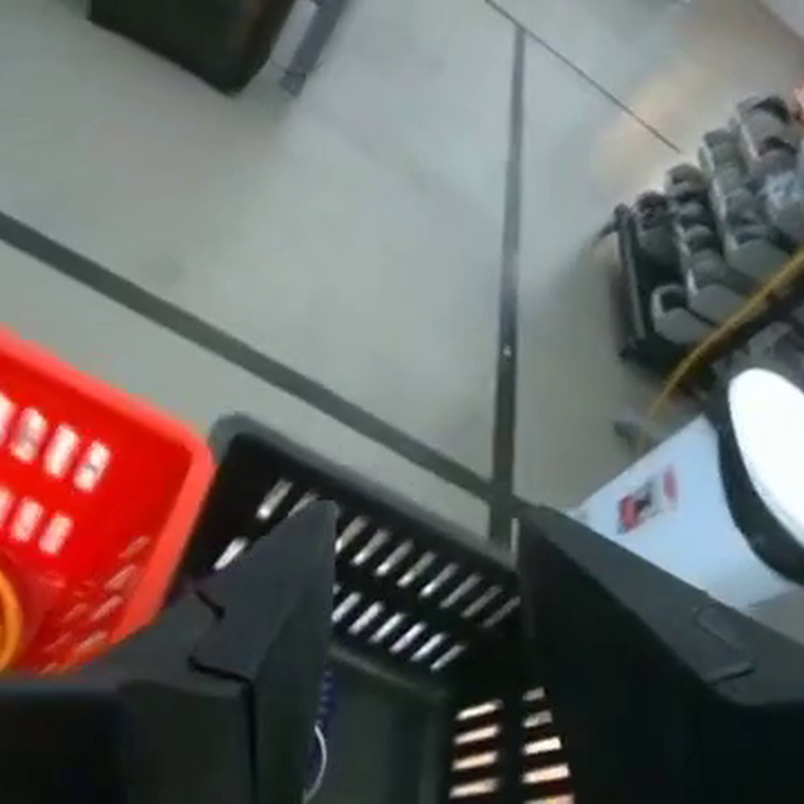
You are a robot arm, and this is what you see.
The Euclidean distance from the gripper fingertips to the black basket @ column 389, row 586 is 8.1 cm.
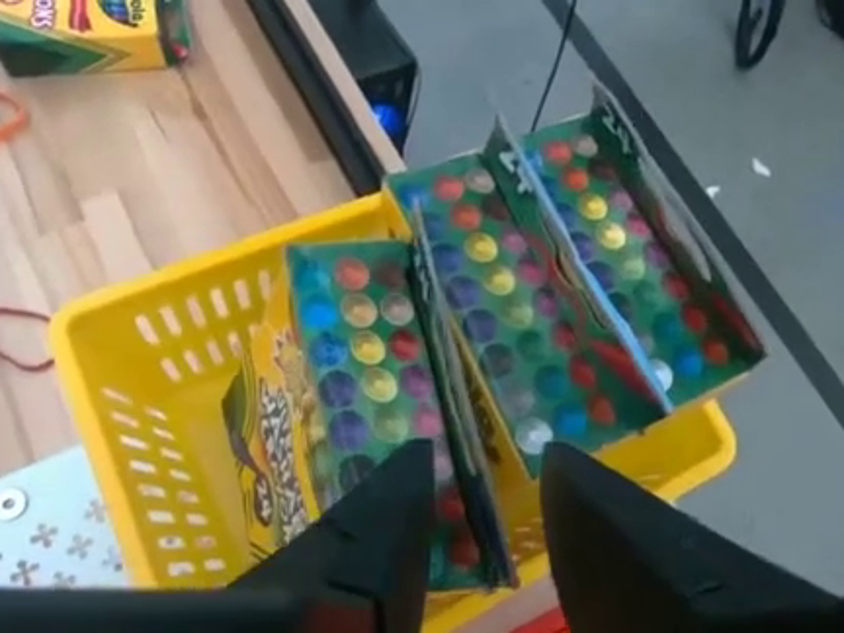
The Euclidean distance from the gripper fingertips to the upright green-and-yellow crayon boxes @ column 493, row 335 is 2.9 cm.
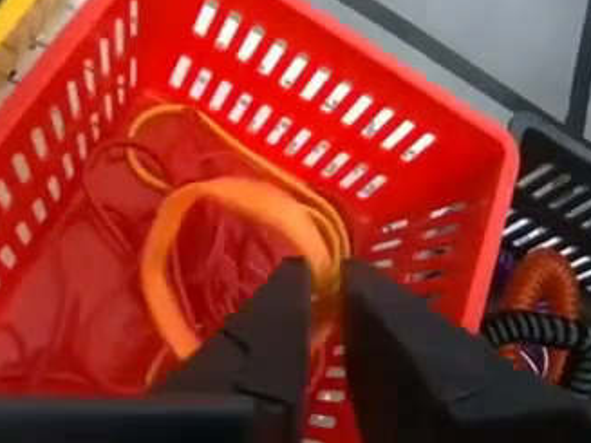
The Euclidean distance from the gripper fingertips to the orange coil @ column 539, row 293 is 11.8 cm.
